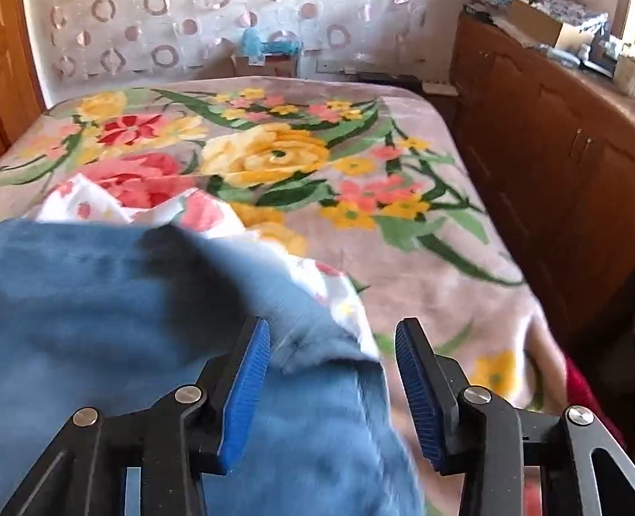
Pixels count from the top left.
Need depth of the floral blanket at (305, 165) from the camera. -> 74.8 cm
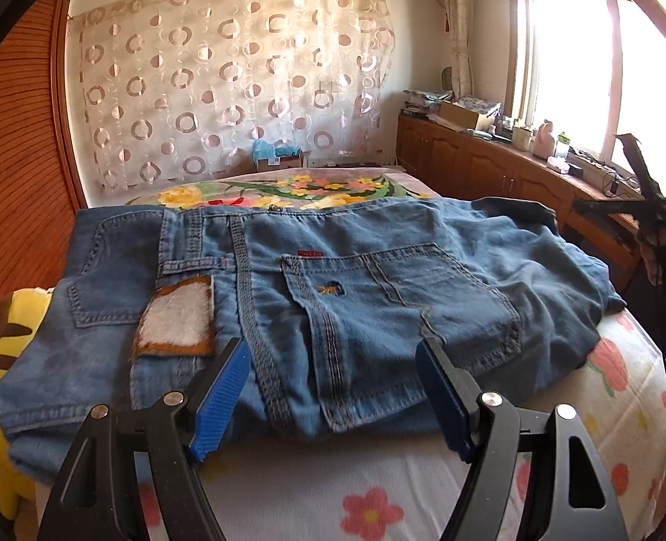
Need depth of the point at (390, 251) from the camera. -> 23.3 cm
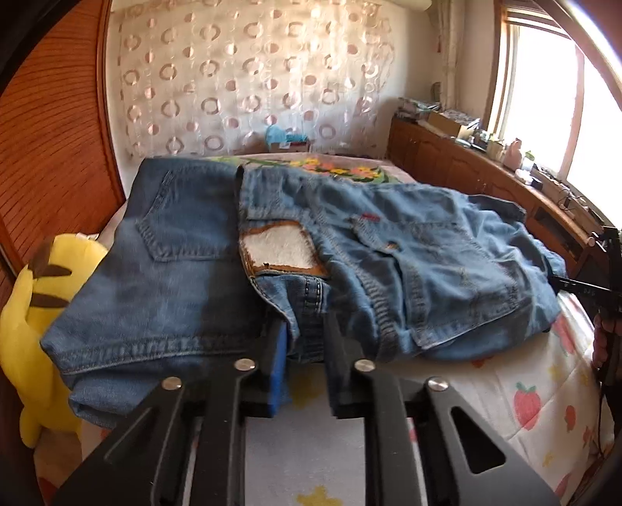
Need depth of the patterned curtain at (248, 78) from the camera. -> 133.0 cm
